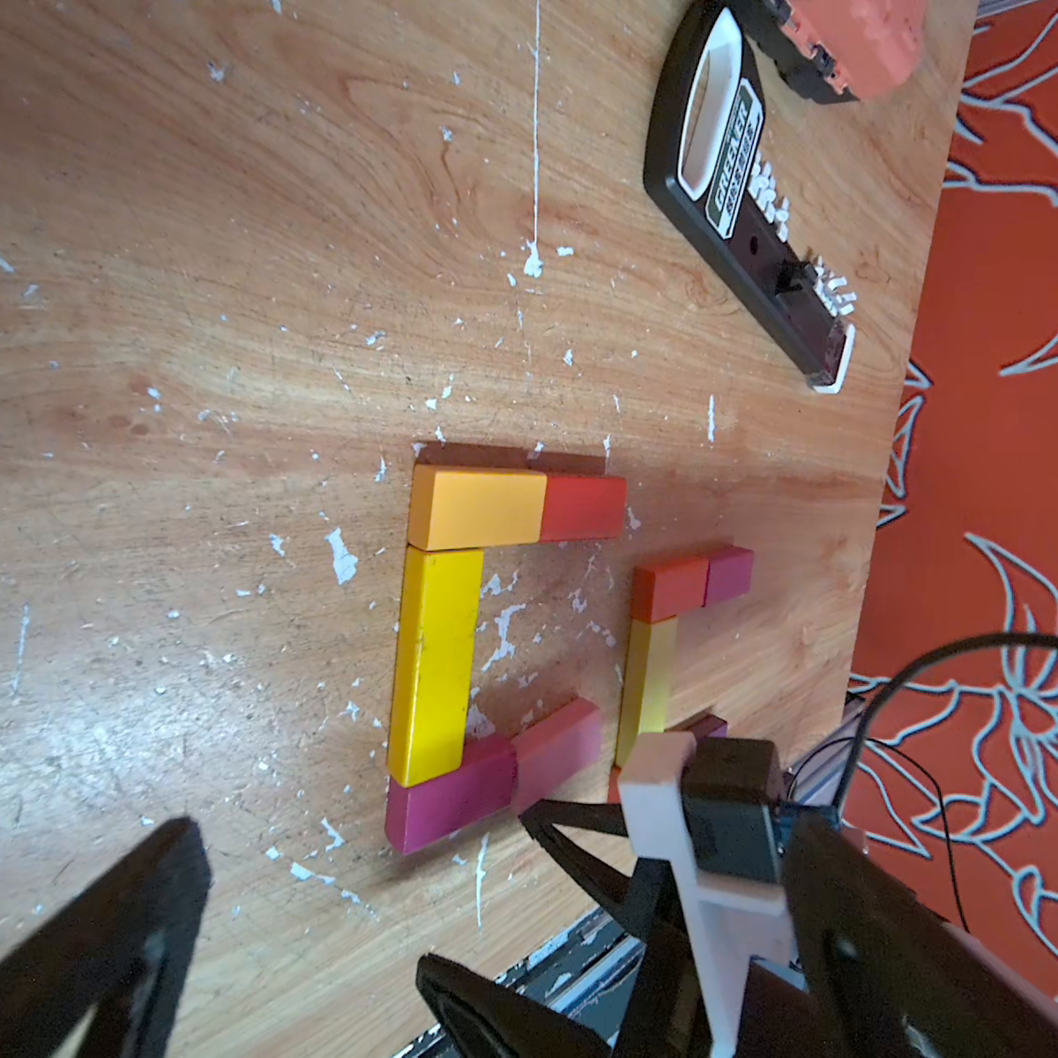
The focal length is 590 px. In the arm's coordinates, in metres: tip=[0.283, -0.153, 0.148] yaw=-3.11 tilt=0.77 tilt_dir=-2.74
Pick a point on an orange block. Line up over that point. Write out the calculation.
Orange block: pixel (473, 507)
Spot straight below the gripper: (217, 614)
Error right in the image ≈ 0.094 m
Error up in the image ≈ 0.022 m
Image right, in the arm's axes = (cos(yaw), sin(yaw)) = (cos(-3.11), sin(-3.11)) = (-1.000, -0.032)
Image up, in the arm's axes = (-sin(yaw), cos(yaw)) = (0.032, -1.000)
Move = error right × image right + error up × image up = 0.094 × (-1.000, -0.032) + 0.022 × (0.032, -1.000) = (-0.093, -0.025) m
Target = tip + move = (0.283, -0.153) + (-0.093, -0.025) = (0.190, -0.178) m
Length of the move = √((-0.093)² + (-0.025)²) = 0.096 m
Lined up before the move (within 0.02 m)? 0.096 ≥ 0.02, so no
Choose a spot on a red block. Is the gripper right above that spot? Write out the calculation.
Red block: pixel (584, 507)
Spot straight below the gripper: (217, 614)
Error right in the image ≈ 0.160 m
Error up in the image ≈ 0.013 m
Image right, in the arm's axes = (cos(yaw), sin(yaw)) = (cos(-3.11), sin(-3.11)) = (-1.000, -0.032)
Image up, in the arm's axes = (-sin(yaw), cos(yaw)) = (0.032, -1.000)
Move = error right × image right + error up × image up = 0.160 × (-1.000, -0.032) + 0.013 × (0.032, -1.000) = (-0.160, -0.018) m
Target = tip + move = (0.283, -0.153) + (-0.160, -0.018) = (0.123, -0.171) m
Length of the move = √((-0.160)² + (-0.018)²) = 0.161 m
Lined up (within 0.02 m)? 0.161 ≥ 0.02, so no
